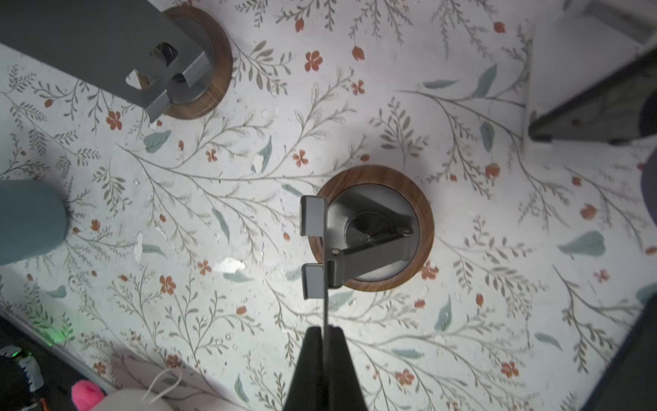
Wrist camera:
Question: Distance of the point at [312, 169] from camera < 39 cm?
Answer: yes

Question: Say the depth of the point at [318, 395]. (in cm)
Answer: 7 cm

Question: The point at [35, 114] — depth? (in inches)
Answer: 10 in

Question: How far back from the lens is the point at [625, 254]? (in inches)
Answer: 8 in

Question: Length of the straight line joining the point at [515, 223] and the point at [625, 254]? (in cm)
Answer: 8 cm

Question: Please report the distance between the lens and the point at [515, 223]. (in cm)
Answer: 21 cm

